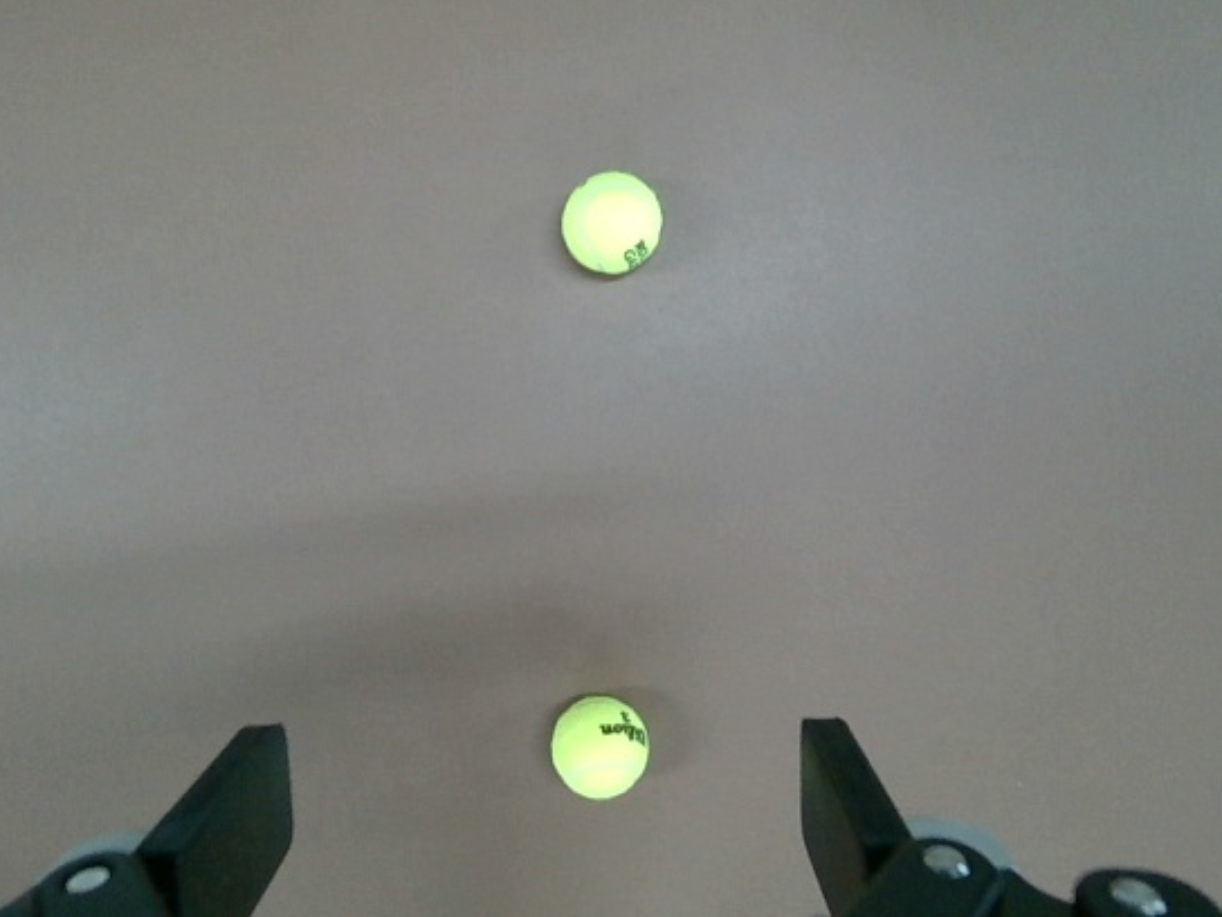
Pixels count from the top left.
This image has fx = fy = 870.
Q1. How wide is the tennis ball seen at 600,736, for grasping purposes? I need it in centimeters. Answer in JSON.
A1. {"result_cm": 6}

